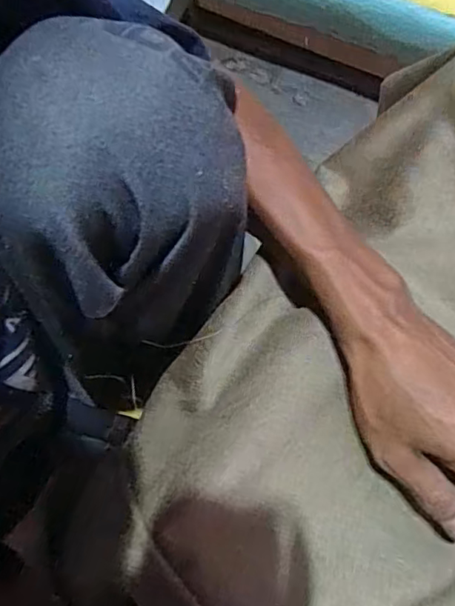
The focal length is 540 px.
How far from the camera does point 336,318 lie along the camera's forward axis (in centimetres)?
31.7

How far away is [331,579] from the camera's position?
0.901 feet

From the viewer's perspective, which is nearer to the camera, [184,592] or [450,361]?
[184,592]

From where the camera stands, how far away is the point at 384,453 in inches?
12.17

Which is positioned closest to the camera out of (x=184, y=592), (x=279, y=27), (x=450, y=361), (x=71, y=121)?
(x=71, y=121)

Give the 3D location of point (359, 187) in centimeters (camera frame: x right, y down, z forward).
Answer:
(10.4, -9.1, 40.6)

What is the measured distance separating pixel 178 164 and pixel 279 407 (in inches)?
5.72

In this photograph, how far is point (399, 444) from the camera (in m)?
0.30

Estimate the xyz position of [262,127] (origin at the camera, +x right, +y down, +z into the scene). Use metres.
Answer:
(0.023, -0.112, 0.329)

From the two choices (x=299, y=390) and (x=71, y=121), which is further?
(x=299, y=390)

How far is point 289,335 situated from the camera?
0.34 meters

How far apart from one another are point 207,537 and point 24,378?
160 millimetres

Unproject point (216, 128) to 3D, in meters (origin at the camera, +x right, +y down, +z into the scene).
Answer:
(-0.005, -0.077, 0.229)

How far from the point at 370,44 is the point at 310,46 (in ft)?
0.49

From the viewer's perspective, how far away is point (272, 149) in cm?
32.8

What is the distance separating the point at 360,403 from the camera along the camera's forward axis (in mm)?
314

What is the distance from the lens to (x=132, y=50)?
0.21 metres

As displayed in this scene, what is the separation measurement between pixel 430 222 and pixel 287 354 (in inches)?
6.21

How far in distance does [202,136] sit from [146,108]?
27 millimetres

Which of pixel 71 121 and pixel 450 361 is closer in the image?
pixel 71 121

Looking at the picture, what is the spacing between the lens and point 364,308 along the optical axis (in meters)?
0.31

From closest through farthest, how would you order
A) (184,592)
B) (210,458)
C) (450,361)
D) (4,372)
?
1. (184,592)
2. (210,458)
3. (450,361)
4. (4,372)

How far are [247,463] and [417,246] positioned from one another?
0.662ft
